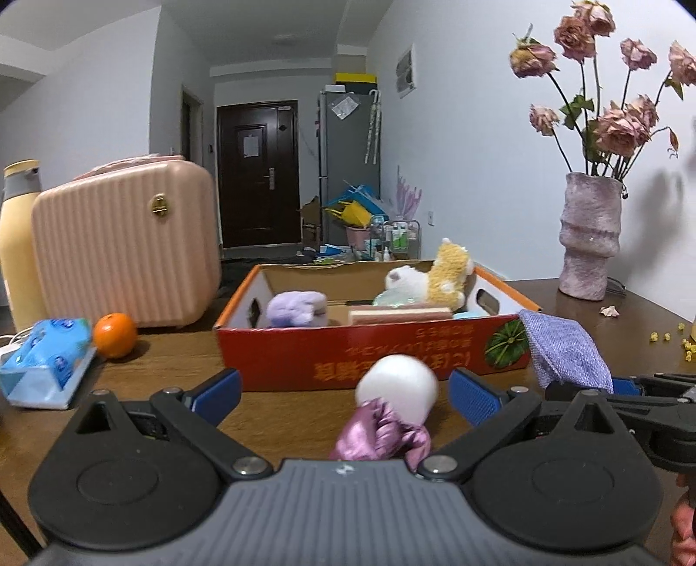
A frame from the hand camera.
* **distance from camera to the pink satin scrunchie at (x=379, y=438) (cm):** 19.2
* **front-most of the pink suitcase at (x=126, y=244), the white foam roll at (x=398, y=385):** white foam roll
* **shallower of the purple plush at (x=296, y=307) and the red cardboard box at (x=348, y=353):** red cardboard box
